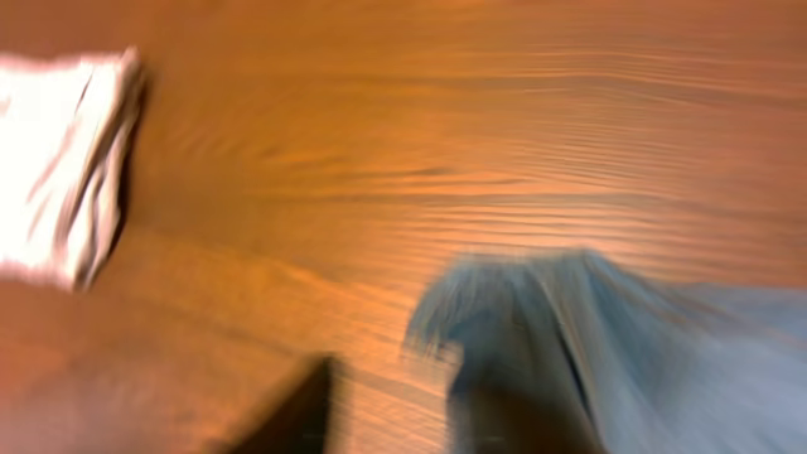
Compared with the jaws, is the dark garment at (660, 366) on the left or the right?
right
how much further does the gripper need to advance to be level with the dark garment
Give it in centimeters.
14.9
